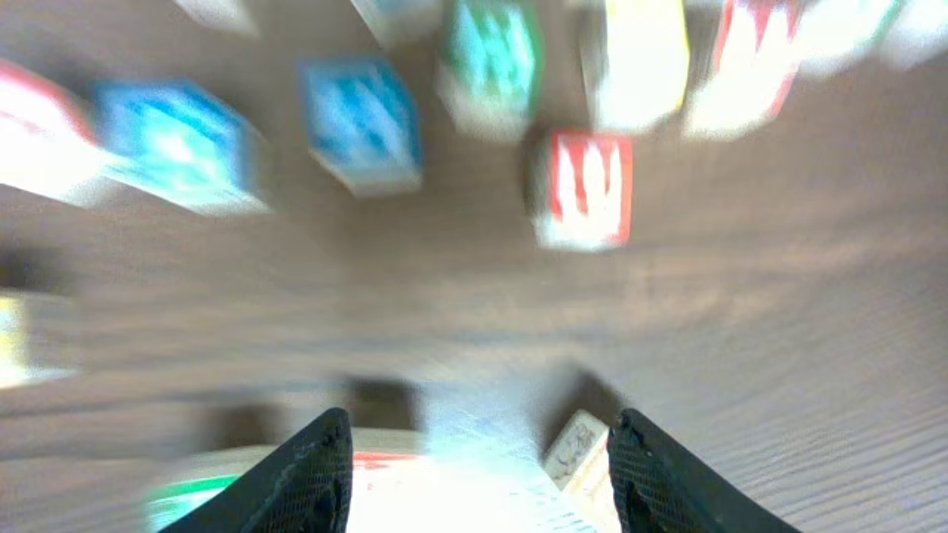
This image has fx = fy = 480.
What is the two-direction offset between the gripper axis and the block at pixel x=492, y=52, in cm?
Right: 0.6 cm, then up: 6.5 cm.
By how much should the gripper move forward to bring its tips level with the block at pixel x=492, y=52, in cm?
12.5 cm.
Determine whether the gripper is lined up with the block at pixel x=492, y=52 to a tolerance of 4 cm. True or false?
False.
